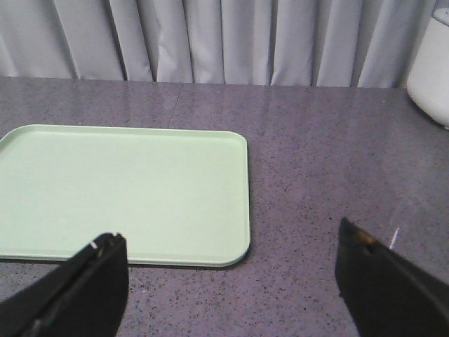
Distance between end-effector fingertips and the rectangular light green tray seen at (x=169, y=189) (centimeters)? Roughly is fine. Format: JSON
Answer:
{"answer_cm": 35}
